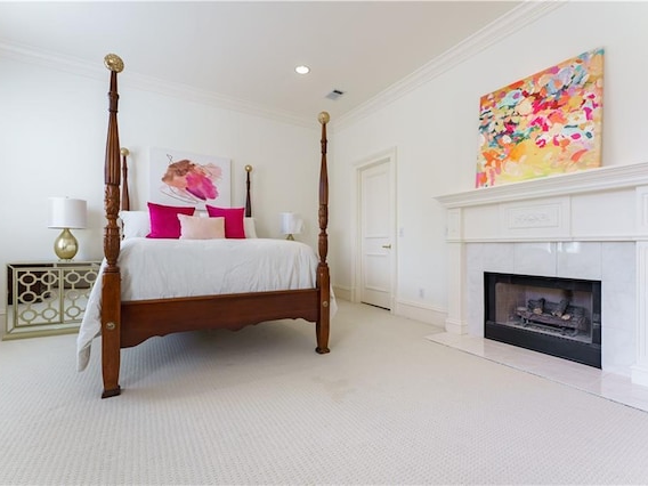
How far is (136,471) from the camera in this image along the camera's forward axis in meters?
1.18

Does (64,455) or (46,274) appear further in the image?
(46,274)

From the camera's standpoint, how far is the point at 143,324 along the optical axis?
1883mm

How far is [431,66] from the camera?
11.0 feet

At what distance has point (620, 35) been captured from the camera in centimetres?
207

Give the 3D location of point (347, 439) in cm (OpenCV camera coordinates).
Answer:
(10, 84, 137)

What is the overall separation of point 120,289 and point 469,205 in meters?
2.77

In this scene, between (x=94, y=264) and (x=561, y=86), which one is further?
(x=94, y=264)

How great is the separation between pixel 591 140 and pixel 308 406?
2493 millimetres

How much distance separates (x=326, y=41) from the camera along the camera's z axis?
3027mm

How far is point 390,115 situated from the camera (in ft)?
13.2

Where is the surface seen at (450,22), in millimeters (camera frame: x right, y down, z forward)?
(1087, -1898, 2730)

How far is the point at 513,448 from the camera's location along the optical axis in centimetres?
129

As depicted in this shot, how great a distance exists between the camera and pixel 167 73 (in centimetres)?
369

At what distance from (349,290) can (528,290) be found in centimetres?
255

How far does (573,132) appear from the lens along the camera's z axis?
2228 mm

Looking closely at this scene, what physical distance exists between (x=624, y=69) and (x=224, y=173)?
402 centimetres

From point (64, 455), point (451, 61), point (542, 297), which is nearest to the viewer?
point (64, 455)

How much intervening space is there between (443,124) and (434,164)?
0.41 metres

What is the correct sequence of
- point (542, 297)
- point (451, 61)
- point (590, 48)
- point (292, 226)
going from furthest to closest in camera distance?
point (292, 226), point (451, 61), point (542, 297), point (590, 48)

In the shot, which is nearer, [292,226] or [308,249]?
[308,249]

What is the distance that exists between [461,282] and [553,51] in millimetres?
1979

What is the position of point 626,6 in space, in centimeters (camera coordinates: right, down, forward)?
(197, -154, 204)
